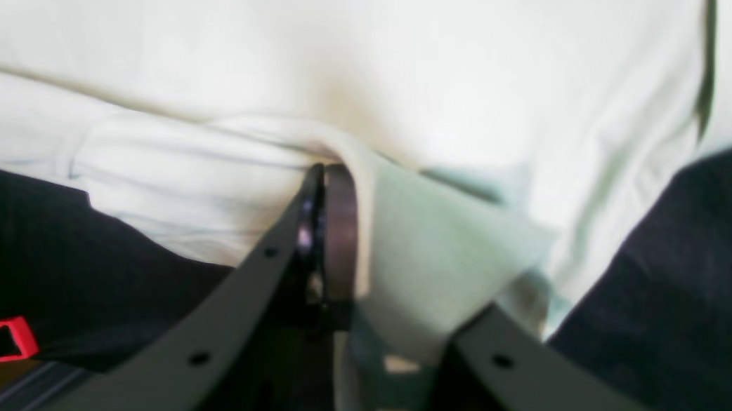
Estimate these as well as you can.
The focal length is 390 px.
Query: Between the spot at (72, 354) and the spot at (456, 39), which is nearer the lens?
Result: the spot at (456, 39)
Query: Need depth of the spot at (275, 148) from the camera. (Unit: inches)
Result: 5.9 inches
Query: I'd like to know which is nearer the camera: the spot at (560, 99) or the spot at (1, 27).
Result: the spot at (560, 99)
Query: Can you tell how far the spot at (666, 192) is from the camera (inches)?
Result: 5.9 inches
